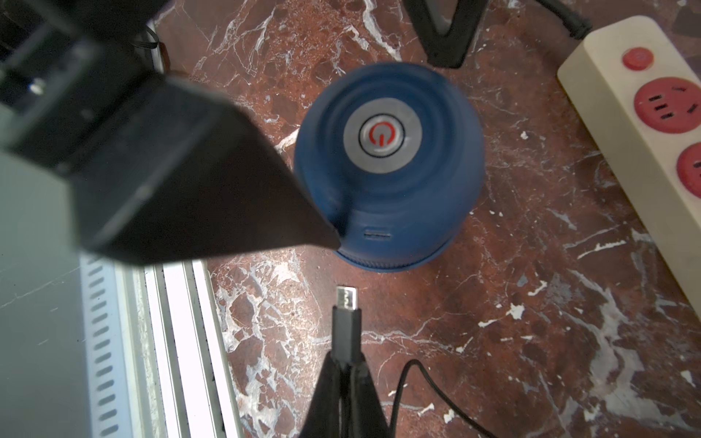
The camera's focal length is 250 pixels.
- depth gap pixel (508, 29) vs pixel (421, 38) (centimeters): 10.7
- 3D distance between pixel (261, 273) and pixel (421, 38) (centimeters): 19.0
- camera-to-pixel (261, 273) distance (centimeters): 21.3
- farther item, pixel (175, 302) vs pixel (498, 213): pixel (175, 302)
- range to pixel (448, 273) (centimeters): 18.6
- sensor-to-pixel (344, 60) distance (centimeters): 24.5
